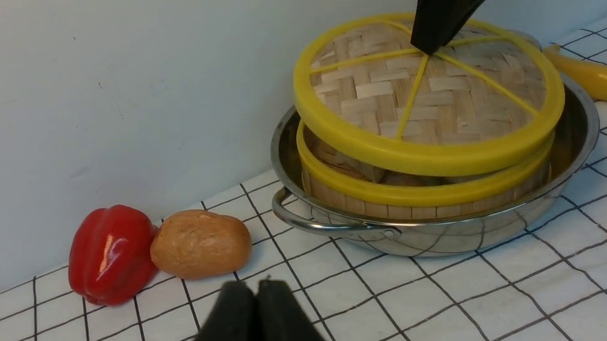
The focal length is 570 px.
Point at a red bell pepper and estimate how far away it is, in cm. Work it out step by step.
Pixel: (111, 268)
Edge pixels: (112, 206), (112, 305)
Apparent size = 305 - 206 = 99 px
Actual size ~ 9.1 cm
Distance from the camera = focal length * actual size / apparent size = 570 * 9.1 / 99 = 52.4 cm
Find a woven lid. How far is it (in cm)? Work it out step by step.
Pixel: (449, 113)
Edge pixels: (294, 82), (562, 109)
Apparent size = sqrt((562 - 294)**2 + (109 - 82)**2) = 269 px
Actual size ~ 21.0 cm
Distance from the camera = focal length * actual size / apparent size = 570 * 21.0 / 269 = 44.5 cm
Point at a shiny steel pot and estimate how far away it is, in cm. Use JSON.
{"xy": [466, 233], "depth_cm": 44.3}
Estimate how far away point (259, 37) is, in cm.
57.3
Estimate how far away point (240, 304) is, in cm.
10.2
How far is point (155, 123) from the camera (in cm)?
57.6
